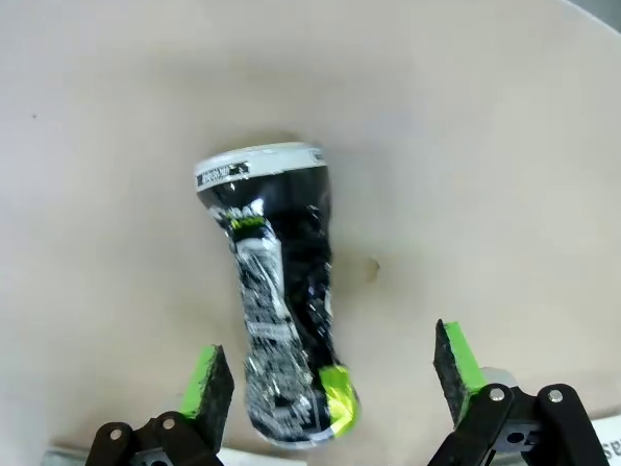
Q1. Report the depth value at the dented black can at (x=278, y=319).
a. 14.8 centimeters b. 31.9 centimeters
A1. a

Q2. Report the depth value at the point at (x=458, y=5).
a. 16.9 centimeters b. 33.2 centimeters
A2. a

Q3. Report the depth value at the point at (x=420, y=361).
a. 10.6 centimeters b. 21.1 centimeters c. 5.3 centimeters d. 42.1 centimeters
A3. b

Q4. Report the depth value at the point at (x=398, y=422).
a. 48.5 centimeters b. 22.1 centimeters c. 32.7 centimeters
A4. b

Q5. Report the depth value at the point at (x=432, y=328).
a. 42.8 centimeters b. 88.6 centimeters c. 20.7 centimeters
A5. c

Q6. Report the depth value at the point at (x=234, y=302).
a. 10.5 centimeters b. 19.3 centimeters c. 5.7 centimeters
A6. b

